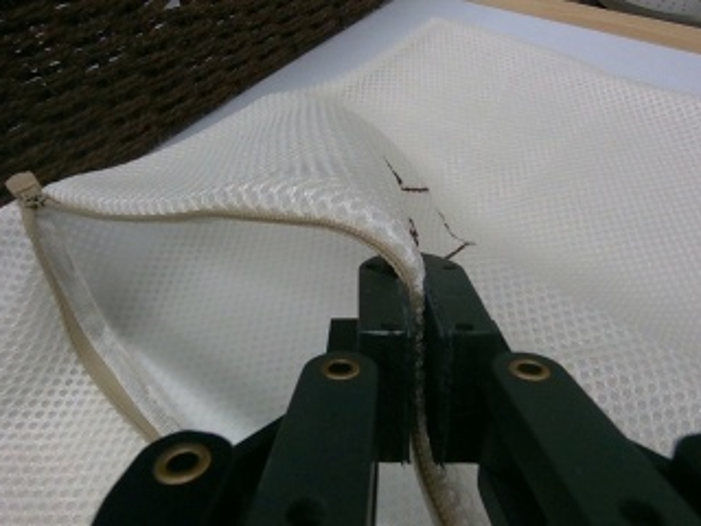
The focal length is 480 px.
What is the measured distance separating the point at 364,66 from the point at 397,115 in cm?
6.1

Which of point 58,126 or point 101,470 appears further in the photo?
point 58,126

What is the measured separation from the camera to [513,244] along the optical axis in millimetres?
206

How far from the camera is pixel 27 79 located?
21.9 centimetres

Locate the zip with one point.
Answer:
(69, 318)

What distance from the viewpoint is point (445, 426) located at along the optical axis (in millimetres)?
78

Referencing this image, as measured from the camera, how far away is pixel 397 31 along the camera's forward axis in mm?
355

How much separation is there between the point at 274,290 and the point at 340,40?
9.18 inches

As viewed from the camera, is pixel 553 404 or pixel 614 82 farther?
pixel 614 82

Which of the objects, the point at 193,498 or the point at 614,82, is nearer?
the point at 193,498

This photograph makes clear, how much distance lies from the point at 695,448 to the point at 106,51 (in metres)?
0.28

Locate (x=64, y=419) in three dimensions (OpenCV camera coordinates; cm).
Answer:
(-9.5, 5.2, 16.2)

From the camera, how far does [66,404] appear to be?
166 mm

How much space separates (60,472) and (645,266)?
0.731 ft

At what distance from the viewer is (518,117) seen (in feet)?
0.88

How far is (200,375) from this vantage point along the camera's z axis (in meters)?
0.18

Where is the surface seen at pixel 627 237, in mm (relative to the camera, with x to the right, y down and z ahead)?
(121, -11, 204)

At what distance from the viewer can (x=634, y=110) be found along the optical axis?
25.8 centimetres
